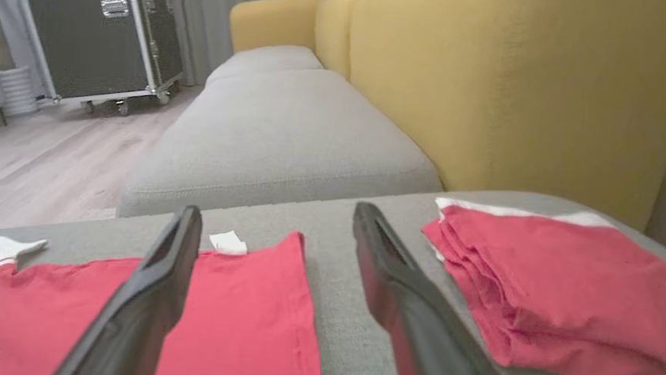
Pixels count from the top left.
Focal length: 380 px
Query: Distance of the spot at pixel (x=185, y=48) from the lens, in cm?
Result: 326cm
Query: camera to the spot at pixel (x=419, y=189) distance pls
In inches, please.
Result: 25in
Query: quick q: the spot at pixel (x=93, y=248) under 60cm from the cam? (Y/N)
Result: Y
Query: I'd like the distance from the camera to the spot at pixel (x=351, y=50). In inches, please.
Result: 60in
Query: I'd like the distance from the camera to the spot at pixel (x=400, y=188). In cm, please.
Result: 63cm
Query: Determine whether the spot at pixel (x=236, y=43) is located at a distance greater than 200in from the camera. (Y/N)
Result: N
